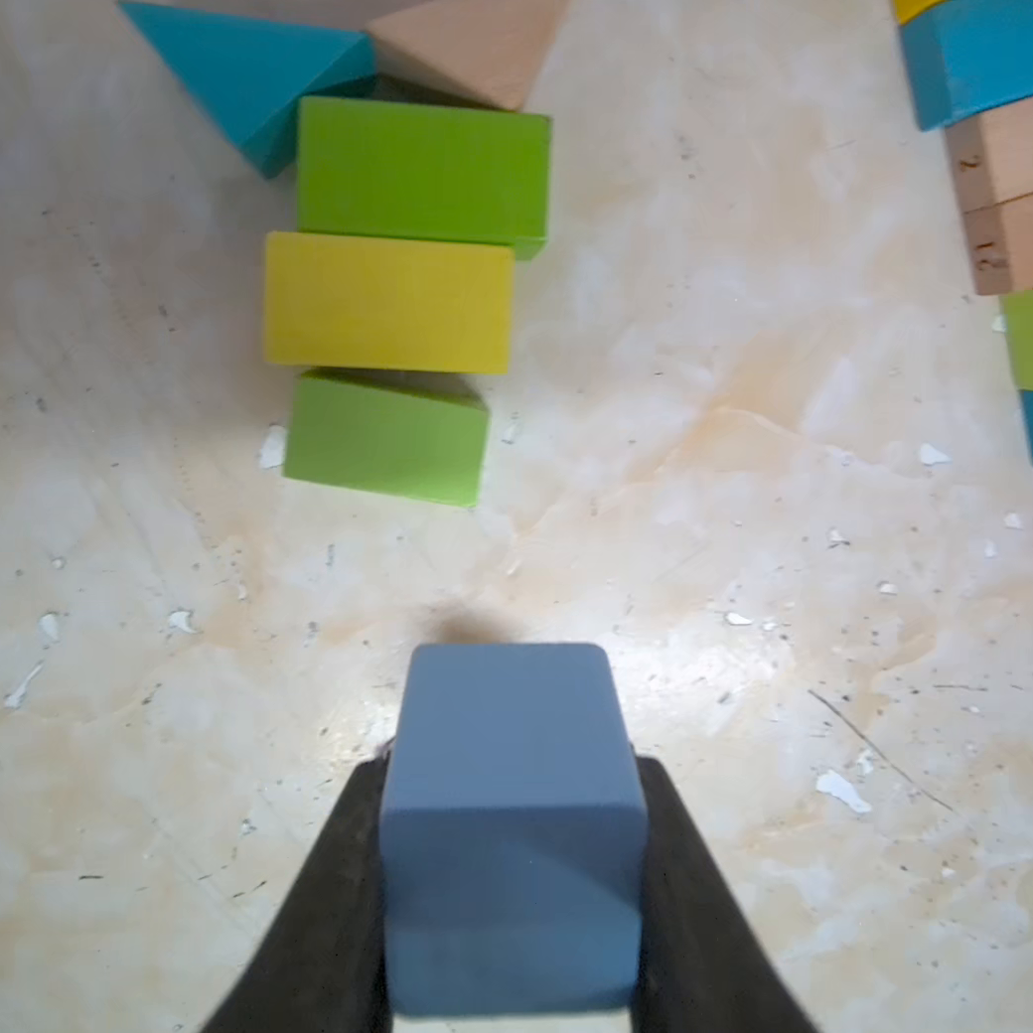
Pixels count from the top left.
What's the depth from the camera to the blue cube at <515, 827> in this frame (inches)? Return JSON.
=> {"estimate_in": 2.9}
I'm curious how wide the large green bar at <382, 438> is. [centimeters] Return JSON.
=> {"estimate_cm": 2.5}
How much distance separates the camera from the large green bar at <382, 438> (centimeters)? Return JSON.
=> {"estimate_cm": 16.7}
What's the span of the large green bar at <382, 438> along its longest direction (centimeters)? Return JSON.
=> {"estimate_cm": 4.8}
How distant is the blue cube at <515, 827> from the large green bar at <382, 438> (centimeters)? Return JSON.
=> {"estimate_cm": 10.5}
